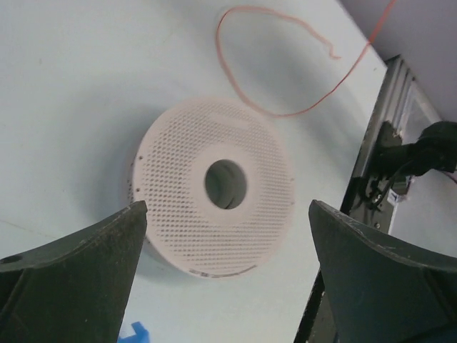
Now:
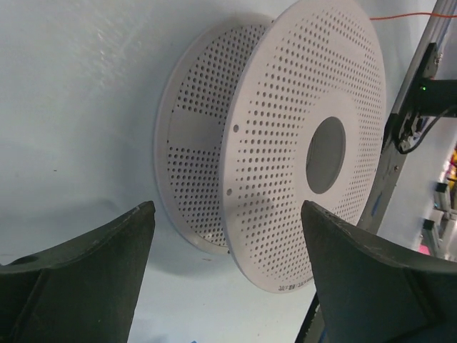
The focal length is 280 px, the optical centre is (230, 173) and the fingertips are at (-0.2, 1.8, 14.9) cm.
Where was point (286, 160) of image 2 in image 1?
[182, 179]
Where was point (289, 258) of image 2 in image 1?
[196, 249]
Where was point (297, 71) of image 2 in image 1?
[184, 132]
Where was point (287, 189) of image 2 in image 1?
[186, 198]
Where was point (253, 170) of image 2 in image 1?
[154, 181]
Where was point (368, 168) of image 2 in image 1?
[279, 199]
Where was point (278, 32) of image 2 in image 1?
[167, 114]
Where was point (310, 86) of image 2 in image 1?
[198, 140]
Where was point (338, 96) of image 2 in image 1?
[227, 147]
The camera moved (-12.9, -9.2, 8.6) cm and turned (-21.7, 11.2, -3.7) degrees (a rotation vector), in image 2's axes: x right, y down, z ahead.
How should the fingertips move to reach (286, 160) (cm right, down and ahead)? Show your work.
Same point in image 1: (182, 179)
Lens distortion: small
Without the rotation = (182, 179) rotated by (21.7, -11.2, 3.7) degrees = (120, 60)
Shift in x = 120 - 286 = -166 px
Pixels from centre = 120 - 230 = -110 px
Depth = (focal length * move right - pixels from centre * move ahead) / shift = (280 * (-12.9) - (-110) * 8.6) / (-166) = (-3612 - (-946)) / (-166) = -2666 / (-166) = 16.1 cm
Right of the camera = (x - centre x) * depth / focal length = (286 - 230) * 16.1 / 280 = 3.2 cm
Down from the camera = (y - centre y) * depth / focal length = (160 - 173) * 16.1 / 280 = -0.7 cm
From the fingertips = (right, down, depth) - fingertips = (3.2, -0.7, 16.1) - (-0.2, 1.8, 14.9) = (3.4, -2.5, 1.2) cm
Between the fingers? no
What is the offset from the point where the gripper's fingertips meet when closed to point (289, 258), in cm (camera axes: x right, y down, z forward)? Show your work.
Same point in image 1: (196, 249)
Lens distortion: small
Without the rotation = (196, 249) rotated by (21.7, -11.2, 3.7) degrees = (138, 137)
Shift in x = 138 - 289 = -151 px
Pixels from centre = 138 - 230 = -92 px
Depth = (focal length * move right - pixels from centre * move ahead) / shift = (280 * (-12.9) - (-92) * 8.6) / (-151) = (-3612 - (-791.2)) / (-151) = -2820.8 / (-151) = 18.7 cm
Right of the camera = (x - centre x) * depth / focal length = (289 - 230) * 18.7 / 280 = 3.9 cm
Down from the camera = (y - centre y) * depth / focal length = (258 - 173) * 18.7 / 280 = 5.7 cm
From the fingertips = (right, down, depth) - fingertips = (3.9, 5.7, 18.7) - (-0.2, 1.8, 14.9) = (4.1, 3.9, 3.8) cm
Between the fingers? no
